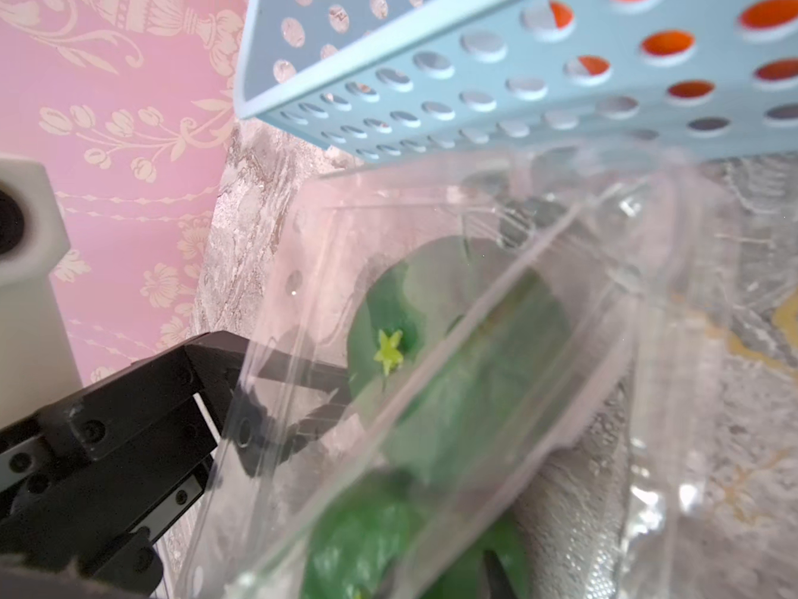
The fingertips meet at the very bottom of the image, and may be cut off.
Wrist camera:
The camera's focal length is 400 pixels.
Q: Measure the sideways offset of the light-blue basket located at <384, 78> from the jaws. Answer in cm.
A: It's 1.7 centimetres to the left.
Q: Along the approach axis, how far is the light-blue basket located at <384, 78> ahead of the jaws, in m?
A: About 0.081 metres, forward only.
